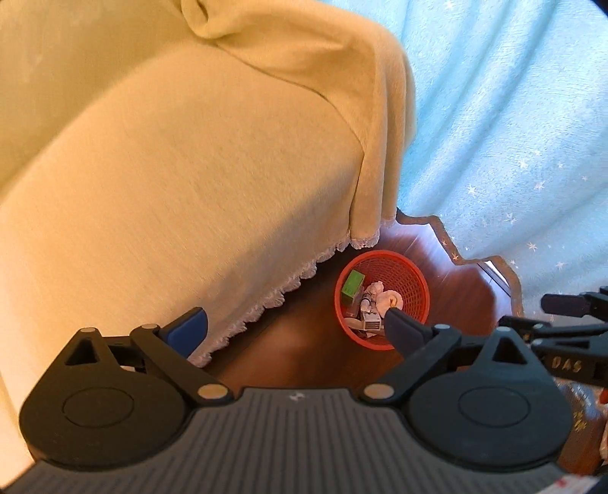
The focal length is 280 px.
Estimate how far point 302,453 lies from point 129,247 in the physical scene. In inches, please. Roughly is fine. 14 in
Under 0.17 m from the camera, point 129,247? nope
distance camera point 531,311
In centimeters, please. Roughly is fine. 55 cm
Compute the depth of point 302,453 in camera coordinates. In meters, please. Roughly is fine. 0.05 m
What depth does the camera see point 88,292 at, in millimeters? 316 mm
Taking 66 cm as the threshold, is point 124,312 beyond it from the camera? nope
